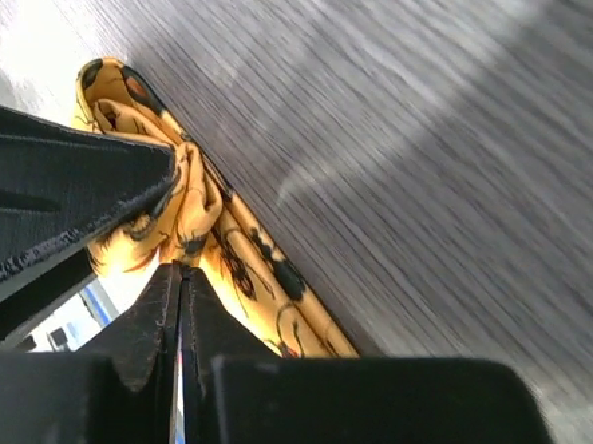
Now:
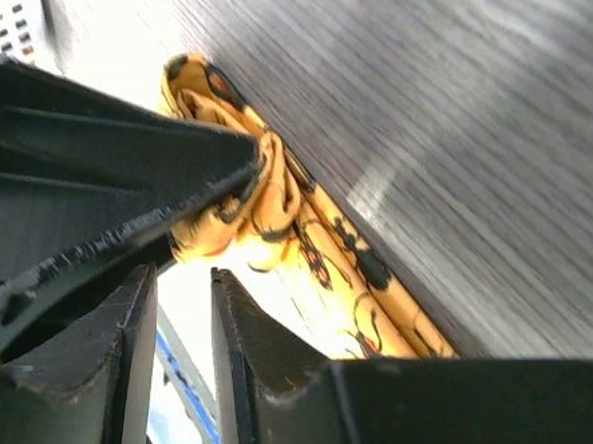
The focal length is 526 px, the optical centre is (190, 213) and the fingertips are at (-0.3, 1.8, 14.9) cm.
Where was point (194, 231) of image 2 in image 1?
[106, 249]
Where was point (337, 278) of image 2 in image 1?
[260, 288]
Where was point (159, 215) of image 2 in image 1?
[67, 239]
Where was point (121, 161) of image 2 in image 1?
[29, 179]
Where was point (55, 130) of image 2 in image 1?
out of view
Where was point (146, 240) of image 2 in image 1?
[54, 262]
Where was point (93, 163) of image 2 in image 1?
out of view
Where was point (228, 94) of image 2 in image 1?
[145, 98]
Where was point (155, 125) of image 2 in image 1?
[65, 139]
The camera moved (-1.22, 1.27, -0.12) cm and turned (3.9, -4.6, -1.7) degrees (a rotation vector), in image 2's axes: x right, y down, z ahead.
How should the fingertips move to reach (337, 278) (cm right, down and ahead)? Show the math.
Match in image 1: (260, 288)
Lens distortion: small
Without the rotation = (260, 288) rotated by (-3.9, 4.6, 1.7) degrees = (302, 329)
Shift in y = 329 - 278 = 51 px
Pixels from centre = 329 - 213 = 116 px
Depth = (focal length * move down - pixels from centre * move ahead) / shift = (526 * 1.27 - 116 * (-0.12)) / 51 = (668.02 - (-13.92)) / 51 = 681.94 / 51 = 13.4 cm
Right of the camera = (x - centre x) * depth / focal length = (337 - 190) * 13.4 / 526 = 3.7 cm
Down from the camera = (y - centre y) * depth / focal length = (278 - 213) * 13.4 / 526 = 1.7 cm
Offset = (right, down, depth) - fingertips = (3.7, 1.7, 13.4) - (-0.3, 1.8, 14.9) = (4.0, -0.1, -1.5) cm
Between the fingers? maybe
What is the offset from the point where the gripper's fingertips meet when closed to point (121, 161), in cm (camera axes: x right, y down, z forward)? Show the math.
Match in image 1: (29, 179)
Lens distortion: small
Without the rotation = (29, 179) rotated by (-3.9, 4.6, 1.7) degrees = (75, 211)
Shift in y = 211 - 161 = 50 px
Pixels from centre = 211 - 213 = -2 px
Depth = (focal length * move down - pixels from centre * move ahead) / shift = (526 * 1.27 - (-2) * (-0.12)) / 50 = (668.02 - 0.24) / 50 = 667.78 / 50 = 13.4 cm
Right of the camera = (x - centre x) * depth / focal length = (121 - 190) * 13.4 / 526 = -1.8 cm
Down from the camera = (y - centre y) * depth / focal length = (161 - 213) * 13.4 / 526 = -1.3 cm
Offset = (right, down, depth) - fingertips = (-1.8, -1.3, 13.4) - (-0.3, 1.8, 14.9) = (-1.5, -3.1, -1.5) cm
Between the fingers? no
